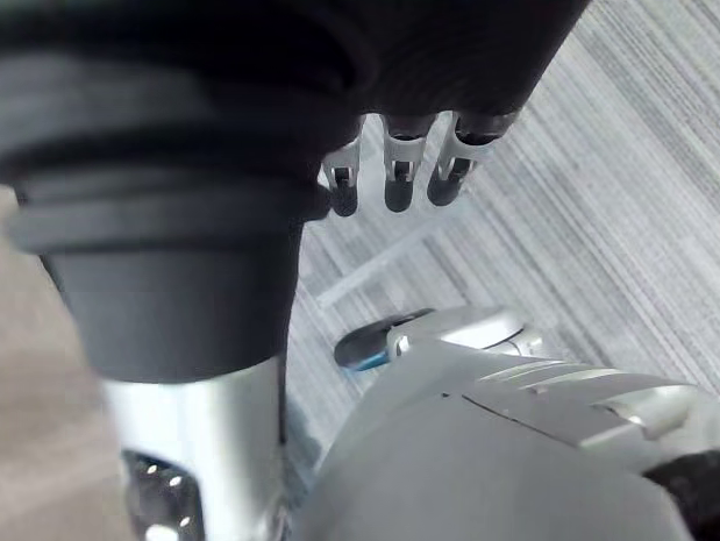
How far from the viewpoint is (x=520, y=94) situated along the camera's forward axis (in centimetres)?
10.1

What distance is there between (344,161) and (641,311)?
1.908 ft

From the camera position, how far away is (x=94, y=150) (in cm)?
4.1

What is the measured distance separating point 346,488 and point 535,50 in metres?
0.132

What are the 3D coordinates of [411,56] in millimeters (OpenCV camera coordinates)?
(10, -42, 72)

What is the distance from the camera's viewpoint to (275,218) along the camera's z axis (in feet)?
0.160

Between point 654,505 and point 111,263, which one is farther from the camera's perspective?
point 654,505

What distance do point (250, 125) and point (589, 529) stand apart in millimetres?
96

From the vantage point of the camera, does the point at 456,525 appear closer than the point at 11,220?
No

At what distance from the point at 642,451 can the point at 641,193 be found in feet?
1.980

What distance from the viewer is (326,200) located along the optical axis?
6.1cm

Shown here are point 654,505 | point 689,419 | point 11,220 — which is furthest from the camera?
point 689,419

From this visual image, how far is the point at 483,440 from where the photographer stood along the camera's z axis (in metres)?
0.106

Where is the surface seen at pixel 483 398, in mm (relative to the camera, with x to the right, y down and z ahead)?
(45, 47, 129)

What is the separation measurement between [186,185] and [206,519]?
0.048m

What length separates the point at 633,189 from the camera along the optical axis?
0.550 metres

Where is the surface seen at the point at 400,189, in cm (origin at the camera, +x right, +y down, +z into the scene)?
(2.3, -4.7, 20.6)

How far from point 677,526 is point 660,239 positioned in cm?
62.0

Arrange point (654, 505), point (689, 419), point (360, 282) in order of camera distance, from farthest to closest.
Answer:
point (360, 282)
point (689, 419)
point (654, 505)

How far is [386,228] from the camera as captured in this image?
61.2cm

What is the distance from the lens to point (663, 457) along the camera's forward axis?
0.087 metres

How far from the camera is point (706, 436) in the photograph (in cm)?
10.0

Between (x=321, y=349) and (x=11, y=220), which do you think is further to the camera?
(x=321, y=349)
